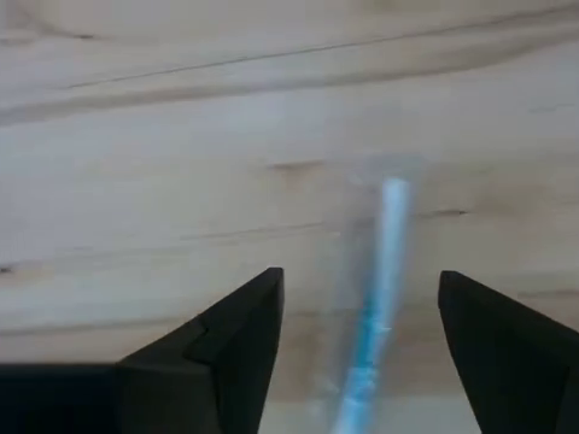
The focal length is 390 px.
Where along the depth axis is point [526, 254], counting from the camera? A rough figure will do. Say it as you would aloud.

one hundred twenty-four millimetres

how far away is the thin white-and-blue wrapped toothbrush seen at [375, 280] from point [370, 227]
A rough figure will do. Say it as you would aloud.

nineteen millimetres

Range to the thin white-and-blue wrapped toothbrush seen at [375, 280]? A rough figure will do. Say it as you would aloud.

one hundred thirty-four millimetres

